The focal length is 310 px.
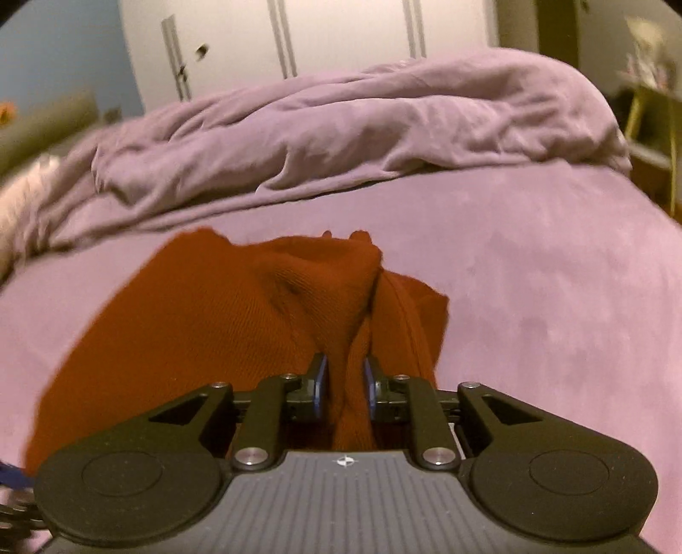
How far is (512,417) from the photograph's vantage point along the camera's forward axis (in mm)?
72

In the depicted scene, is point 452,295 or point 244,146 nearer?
point 452,295

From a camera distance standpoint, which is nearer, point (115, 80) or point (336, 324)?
point (336, 324)

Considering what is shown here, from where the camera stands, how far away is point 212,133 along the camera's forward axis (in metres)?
0.453

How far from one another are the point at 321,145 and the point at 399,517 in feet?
1.424

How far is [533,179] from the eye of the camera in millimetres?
352

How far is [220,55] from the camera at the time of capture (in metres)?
1.576

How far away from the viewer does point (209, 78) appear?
1.686 m

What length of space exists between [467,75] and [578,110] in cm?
20.2

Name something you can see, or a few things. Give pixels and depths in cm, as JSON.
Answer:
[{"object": "bed", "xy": [350, 124], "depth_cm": 40.2}]

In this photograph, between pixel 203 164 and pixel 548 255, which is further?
pixel 203 164

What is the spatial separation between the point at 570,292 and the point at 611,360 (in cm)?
6.9

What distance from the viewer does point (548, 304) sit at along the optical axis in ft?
0.664

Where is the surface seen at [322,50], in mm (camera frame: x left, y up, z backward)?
(141, 1455, -1551)

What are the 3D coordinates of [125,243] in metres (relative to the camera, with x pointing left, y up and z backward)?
(0.375, 0.075, -0.444)

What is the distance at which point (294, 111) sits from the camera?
43.1cm

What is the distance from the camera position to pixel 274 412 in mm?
74

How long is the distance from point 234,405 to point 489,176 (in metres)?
0.406
